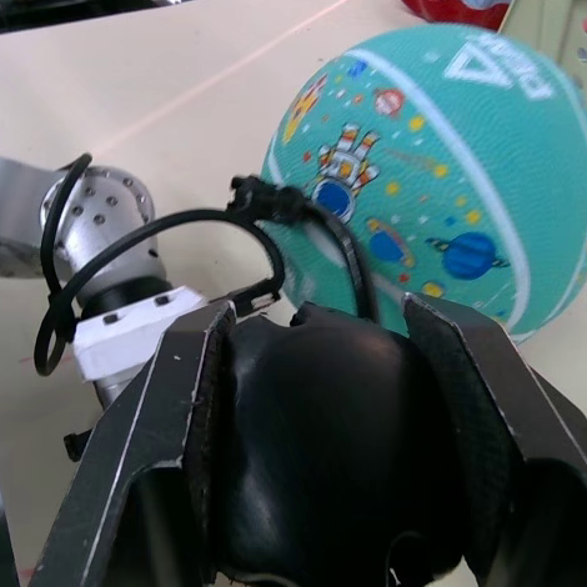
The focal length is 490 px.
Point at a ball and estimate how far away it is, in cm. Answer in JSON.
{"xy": [443, 138], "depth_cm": 18.8}
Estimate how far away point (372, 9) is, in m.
0.680
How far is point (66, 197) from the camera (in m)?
0.239
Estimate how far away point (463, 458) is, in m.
0.069
